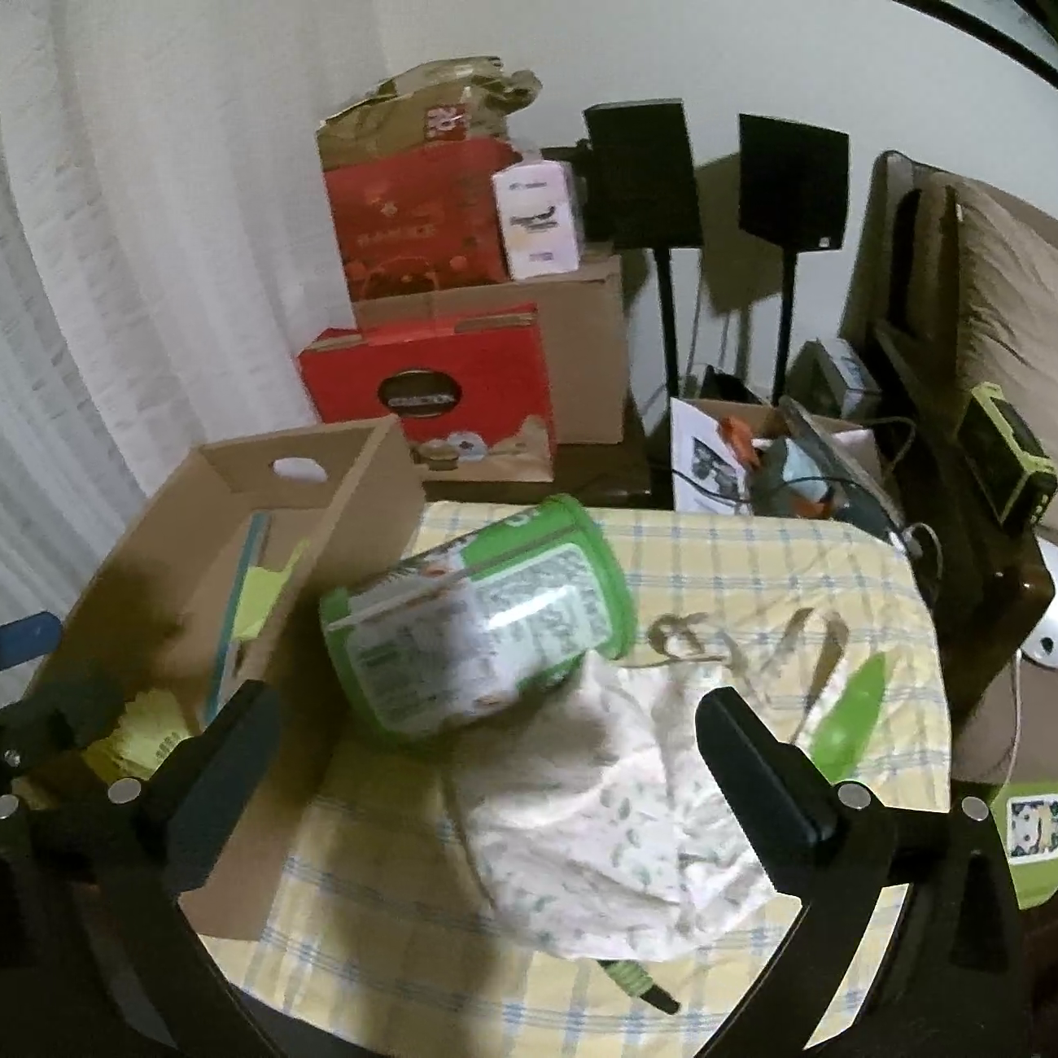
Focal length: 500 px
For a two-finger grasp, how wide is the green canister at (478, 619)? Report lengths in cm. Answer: approximately 8.7 cm
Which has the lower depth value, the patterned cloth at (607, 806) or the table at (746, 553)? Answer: the patterned cloth
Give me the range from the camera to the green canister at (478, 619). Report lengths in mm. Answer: approximately 229 mm
